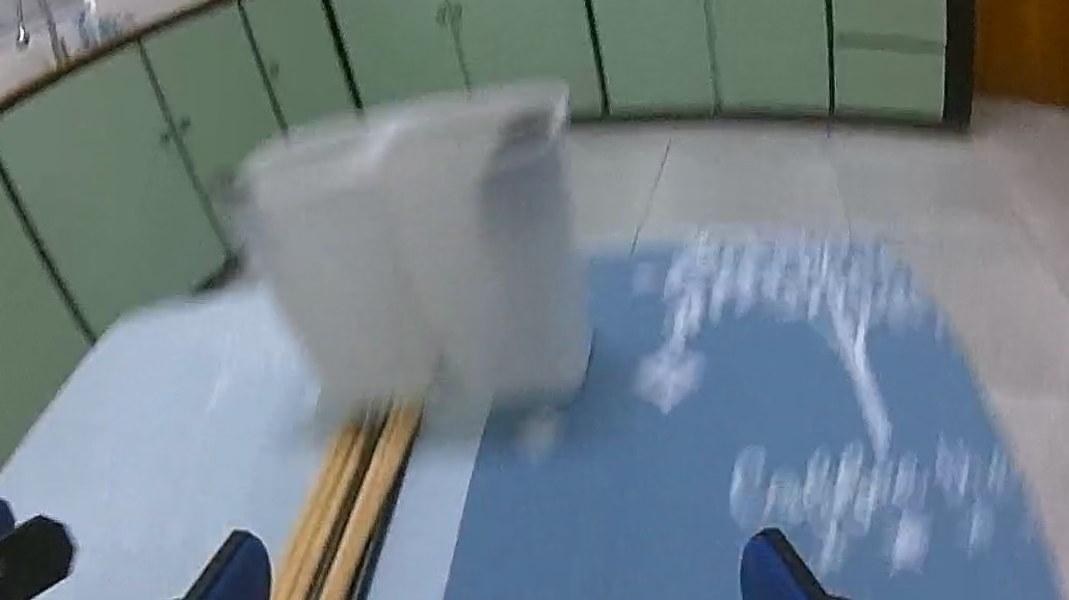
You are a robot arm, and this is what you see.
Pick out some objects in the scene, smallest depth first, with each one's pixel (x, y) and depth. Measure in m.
white plastic container: [479, 198]; 0.221 m
white plastic container: [315, 220]; 0.240 m
green cabinet: [207, 73]; 1.531 m

